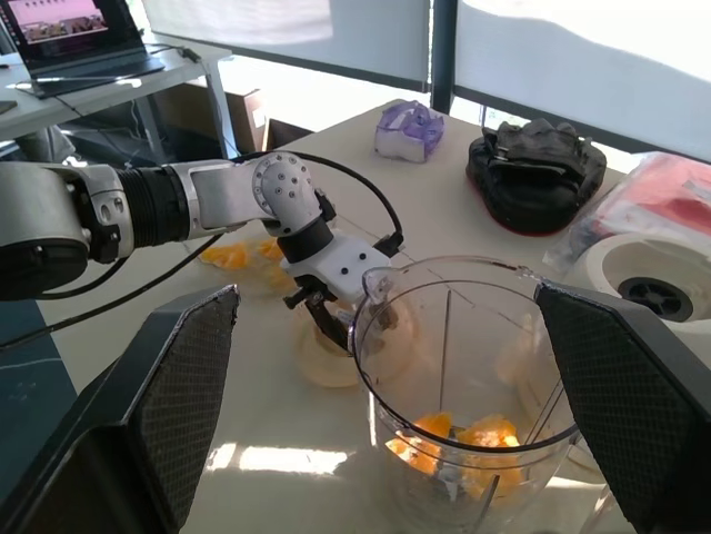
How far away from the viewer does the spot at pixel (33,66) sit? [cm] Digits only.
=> 131.8
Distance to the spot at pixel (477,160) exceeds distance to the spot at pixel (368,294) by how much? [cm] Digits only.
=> 37.8
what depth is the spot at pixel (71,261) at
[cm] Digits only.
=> 26.1
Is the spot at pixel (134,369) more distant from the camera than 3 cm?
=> yep
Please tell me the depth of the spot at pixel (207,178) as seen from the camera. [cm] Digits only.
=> 33.5
